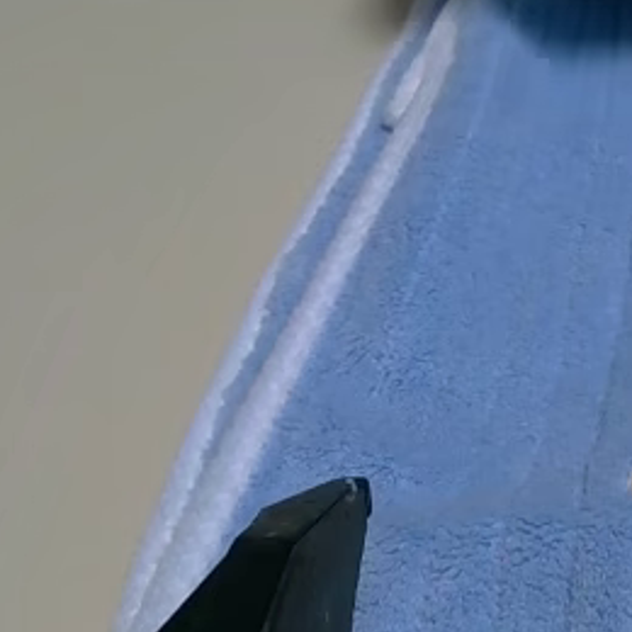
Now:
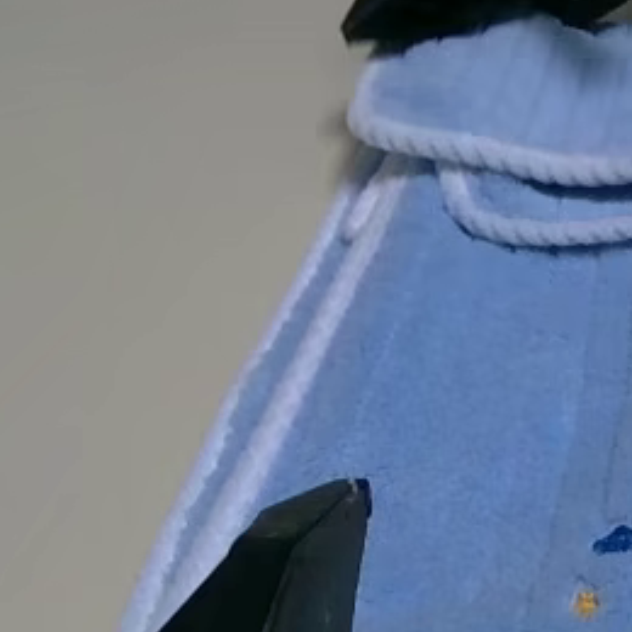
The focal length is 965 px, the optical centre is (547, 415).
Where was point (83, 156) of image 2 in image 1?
[105, 40]
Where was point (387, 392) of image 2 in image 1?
[431, 276]
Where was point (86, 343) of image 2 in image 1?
[117, 225]
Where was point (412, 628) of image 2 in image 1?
[464, 505]
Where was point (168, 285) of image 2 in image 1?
[200, 169]
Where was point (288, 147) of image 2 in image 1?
[317, 35]
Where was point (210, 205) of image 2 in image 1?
[239, 91]
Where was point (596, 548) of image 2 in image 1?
out of view
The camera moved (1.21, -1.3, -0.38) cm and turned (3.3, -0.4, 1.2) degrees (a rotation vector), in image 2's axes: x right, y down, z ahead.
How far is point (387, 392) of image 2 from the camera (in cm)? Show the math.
In image 1: (431, 276)
Lens distortion: small
Corrected for the turn = (431, 276) rotated by (-3.3, 0.4, -1.2) degrees = (436, 335)
Parallax in y = 335 − 392 = -57 px
Pixels from centre = 335 − 415 = -80 px
Depth = (focal length × move down − pixels from centre × move ahead) / parallax = (965 × (-1.3) − (-80) × (-0.38)) / (-57) = (-1254.5 − 30.4) / (-57) = -1284.9 / (-57) = 22.5 cm
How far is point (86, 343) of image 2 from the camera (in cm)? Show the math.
In image 1: (117, 225)
Lens distortion: small
Corrected for the turn = (117, 225) rotated by (-3.3, 0.4, -1.2) degrees = (126, 291)
Parallax in y = 291 − 343 = -52 px
Pixels from centre = 291 − 415 = -124 px
Depth = (focal length × move down − pixels from centre × move ahead) / parallax = (965 × (-1.3) − (-124) × (-0.38)) / (-52) = (-1254.5 − 47.12) / (-52) = -1301.62 / (-52) = 25.0 cm
